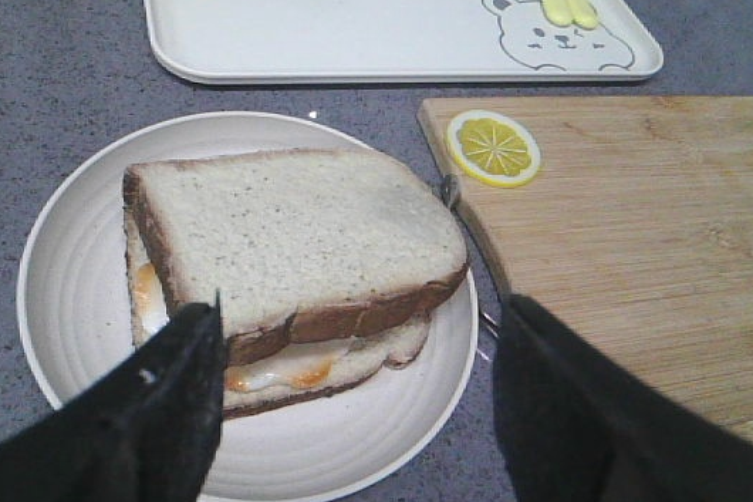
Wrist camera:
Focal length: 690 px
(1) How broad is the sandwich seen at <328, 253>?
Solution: Roughly 14.5 centimeters.
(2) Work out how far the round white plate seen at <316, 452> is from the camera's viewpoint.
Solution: Roughly 28.2 centimeters.
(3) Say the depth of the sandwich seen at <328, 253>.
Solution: Roughly 29.2 centimeters.
